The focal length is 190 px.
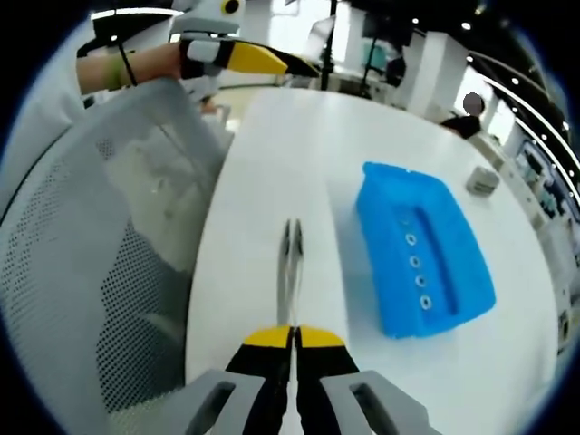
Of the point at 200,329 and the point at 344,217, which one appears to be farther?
the point at 344,217

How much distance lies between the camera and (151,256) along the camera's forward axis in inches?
5.54

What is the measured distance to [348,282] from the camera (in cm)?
16.0

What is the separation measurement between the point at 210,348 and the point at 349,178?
25.0cm

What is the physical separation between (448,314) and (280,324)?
0.171m

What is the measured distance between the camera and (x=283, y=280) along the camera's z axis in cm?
15.6

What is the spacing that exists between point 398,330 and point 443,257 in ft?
0.409

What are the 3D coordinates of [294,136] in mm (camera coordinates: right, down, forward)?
(4, -168, 308)

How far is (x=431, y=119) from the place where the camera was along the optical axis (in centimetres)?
249.2

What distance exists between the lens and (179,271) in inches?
6.54

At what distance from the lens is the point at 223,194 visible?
210mm

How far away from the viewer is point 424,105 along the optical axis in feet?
7.911

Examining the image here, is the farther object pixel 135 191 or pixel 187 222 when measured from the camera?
pixel 187 222

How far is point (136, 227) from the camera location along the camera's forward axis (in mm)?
129

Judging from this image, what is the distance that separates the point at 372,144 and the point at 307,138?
131 millimetres

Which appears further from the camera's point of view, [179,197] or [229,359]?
[179,197]

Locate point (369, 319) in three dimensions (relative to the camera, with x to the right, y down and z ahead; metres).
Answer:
(0.064, 0.073, 0.140)

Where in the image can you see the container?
[467,273]
